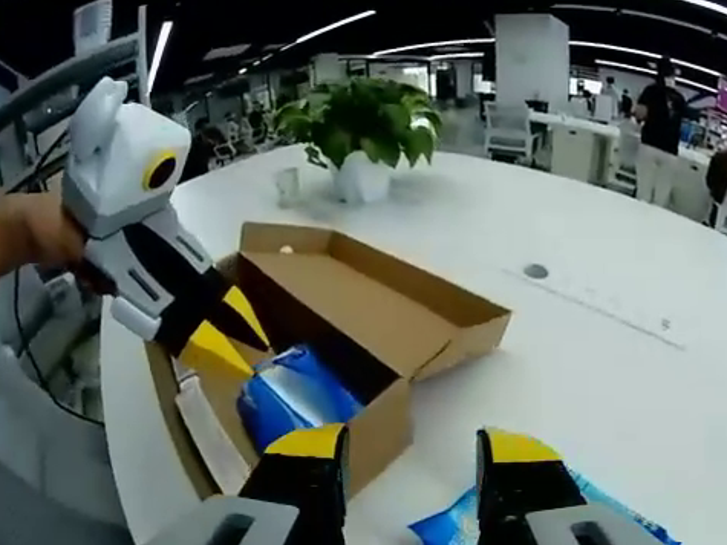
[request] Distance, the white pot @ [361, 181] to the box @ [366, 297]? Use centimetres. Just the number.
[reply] 43.2
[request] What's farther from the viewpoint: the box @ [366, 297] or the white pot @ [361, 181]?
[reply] white pot
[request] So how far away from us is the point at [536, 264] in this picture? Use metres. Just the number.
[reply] 0.448
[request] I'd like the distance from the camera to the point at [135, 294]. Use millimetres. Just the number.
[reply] 148
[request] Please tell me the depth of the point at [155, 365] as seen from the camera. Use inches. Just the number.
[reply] 10.0
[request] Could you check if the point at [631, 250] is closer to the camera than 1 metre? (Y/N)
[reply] Y
